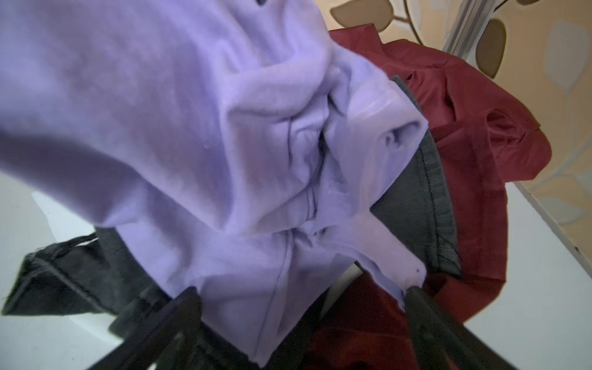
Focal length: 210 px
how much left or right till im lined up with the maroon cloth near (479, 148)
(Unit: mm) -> 147 millimetres right
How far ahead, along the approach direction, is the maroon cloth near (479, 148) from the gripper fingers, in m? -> 0.099 metres
